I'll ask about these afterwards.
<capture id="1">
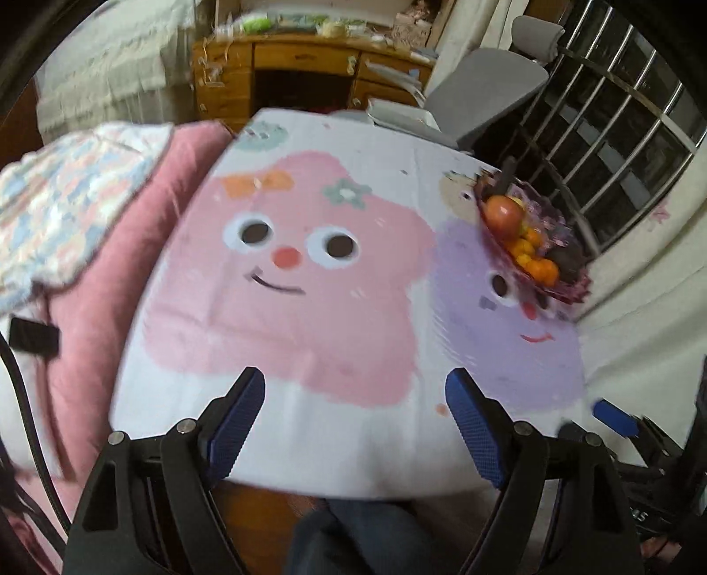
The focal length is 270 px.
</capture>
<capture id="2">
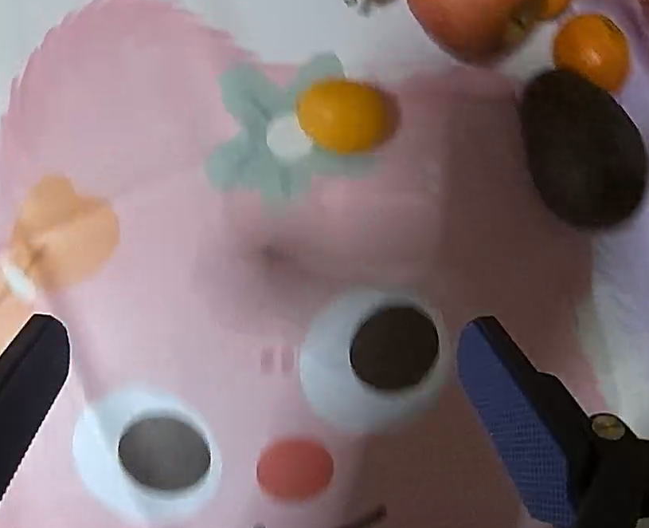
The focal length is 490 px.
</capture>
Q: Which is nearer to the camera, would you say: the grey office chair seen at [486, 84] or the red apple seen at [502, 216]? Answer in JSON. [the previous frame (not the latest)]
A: {"answer": "red apple"}
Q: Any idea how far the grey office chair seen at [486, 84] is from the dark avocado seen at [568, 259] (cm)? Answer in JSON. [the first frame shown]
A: {"answer_cm": 60.7}
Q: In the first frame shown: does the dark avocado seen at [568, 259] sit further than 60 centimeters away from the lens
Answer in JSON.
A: {"answer": false}
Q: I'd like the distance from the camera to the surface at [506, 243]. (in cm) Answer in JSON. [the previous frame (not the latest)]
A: {"answer_cm": 36.8}
